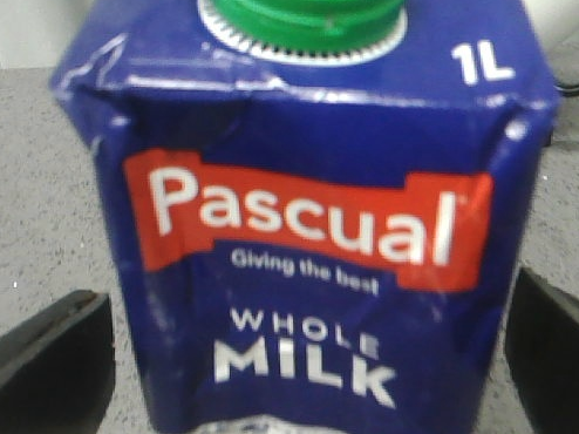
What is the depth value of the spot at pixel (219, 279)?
It's 102 millimetres away.
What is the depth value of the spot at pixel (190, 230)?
It's 95 millimetres away.
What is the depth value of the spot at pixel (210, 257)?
It's 99 millimetres away.
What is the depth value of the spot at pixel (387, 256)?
It's 90 millimetres away.
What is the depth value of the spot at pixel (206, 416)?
It's 123 millimetres away.
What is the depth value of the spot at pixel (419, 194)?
It's 83 millimetres away.
